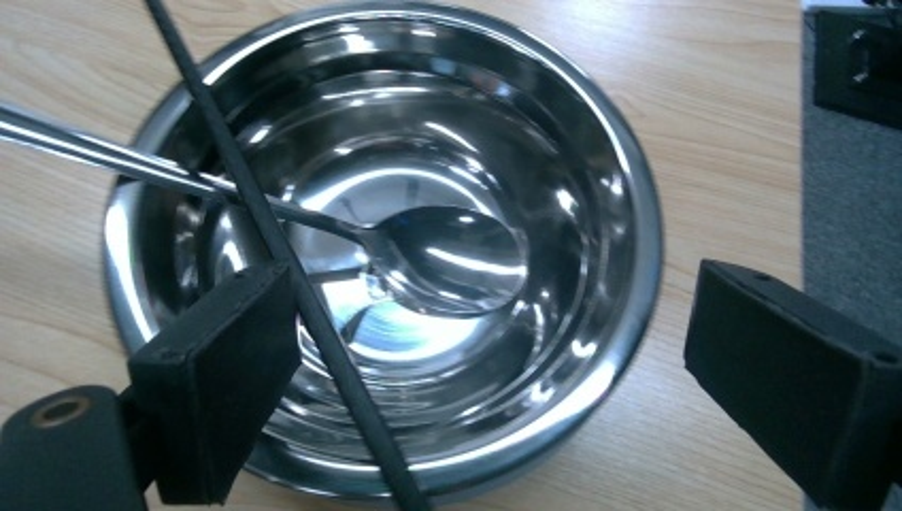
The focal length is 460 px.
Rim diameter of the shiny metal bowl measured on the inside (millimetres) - 124 mm
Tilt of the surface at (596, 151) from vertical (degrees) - 22°
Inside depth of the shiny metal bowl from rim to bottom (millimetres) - 45 mm
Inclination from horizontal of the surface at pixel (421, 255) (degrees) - 20°
